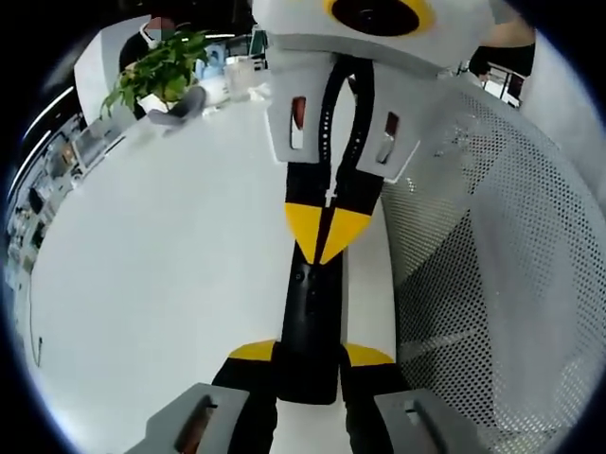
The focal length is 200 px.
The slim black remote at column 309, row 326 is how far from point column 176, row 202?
approximately 21.6 cm
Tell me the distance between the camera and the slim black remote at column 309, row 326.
approximately 12.2 cm
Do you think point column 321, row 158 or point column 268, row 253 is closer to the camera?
point column 321, row 158
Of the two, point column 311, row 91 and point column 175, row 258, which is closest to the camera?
point column 311, row 91
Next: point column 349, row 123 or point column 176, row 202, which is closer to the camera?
point column 176, row 202
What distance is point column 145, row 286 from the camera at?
approximately 14.6 cm
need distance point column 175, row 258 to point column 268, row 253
approximately 9.8 cm
